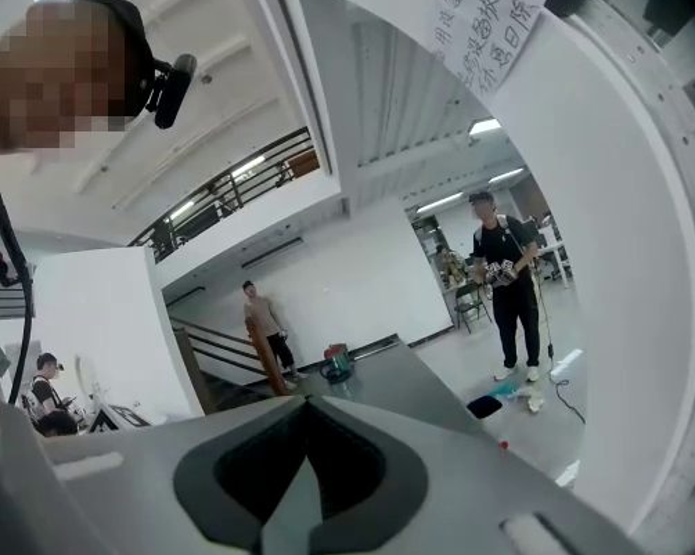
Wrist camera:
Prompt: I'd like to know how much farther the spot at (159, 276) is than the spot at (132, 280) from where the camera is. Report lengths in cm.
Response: 152 cm

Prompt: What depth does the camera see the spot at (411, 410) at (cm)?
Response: 149 cm

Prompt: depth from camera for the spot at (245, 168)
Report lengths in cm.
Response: 294 cm

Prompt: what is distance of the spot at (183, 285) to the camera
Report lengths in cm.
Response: 303 cm

